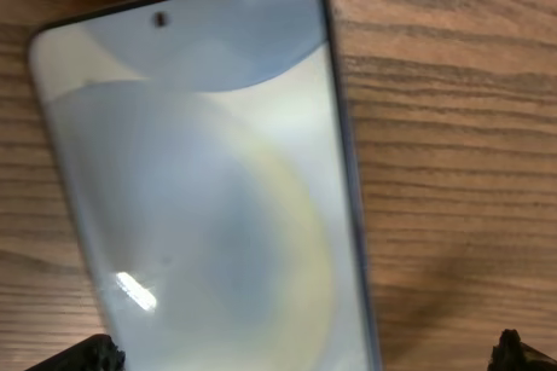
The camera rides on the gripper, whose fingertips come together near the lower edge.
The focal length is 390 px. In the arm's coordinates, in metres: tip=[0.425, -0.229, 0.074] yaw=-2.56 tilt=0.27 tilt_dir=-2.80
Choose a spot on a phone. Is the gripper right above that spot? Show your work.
Phone: at (190, 85)
Spot straight below the gripper: (259, 209)
Error right in the picture ≈ -0.020 m
Error up in the picture ≈ 0.049 m
Picture right, in the arm's axes = (cos(yaw), sin(yaw)) = (cos(-2.56), sin(-2.56)) = (-0.836, -0.549)
Picture up, in the arm's axes = (-sin(yaw), cos(yaw)) = (0.549, -0.836)
Move = error right * picture right + error up * picture up = -0.020 * (-0.836, -0.549) + 0.049 * (0.549, -0.836) = (0.044, -0.030) m
Goal = tip + move = (0.425, -0.229) + (0.044, -0.030) = (0.469, -0.259) m
Length of the move = sqrt(0.044^2 + (-0.030)^2) = 0.053 m
Lined up (within 0.02 m)? 0.053 >= 0.02, so no
